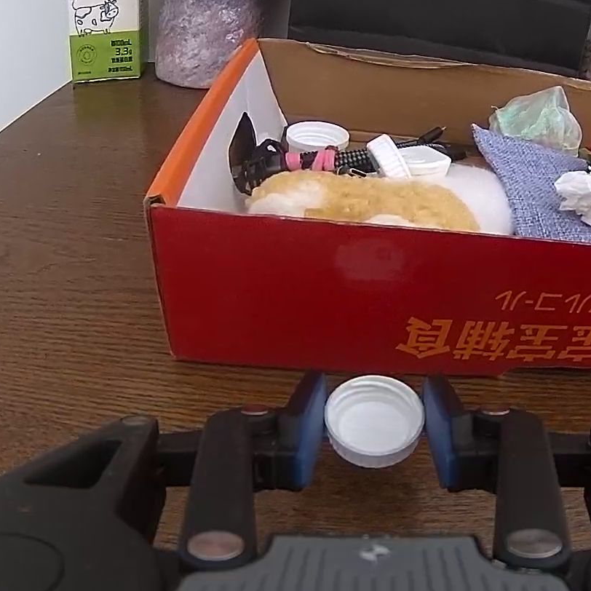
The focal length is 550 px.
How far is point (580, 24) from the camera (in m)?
0.41
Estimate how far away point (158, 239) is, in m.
0.16
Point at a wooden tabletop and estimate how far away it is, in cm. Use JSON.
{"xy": [16, 276], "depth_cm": 22.7}
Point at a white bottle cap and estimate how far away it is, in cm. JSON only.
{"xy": [373, 418], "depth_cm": 13.1}
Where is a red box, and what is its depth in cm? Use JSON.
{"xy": [454, 304], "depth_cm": 18.5}
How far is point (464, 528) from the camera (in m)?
0.16
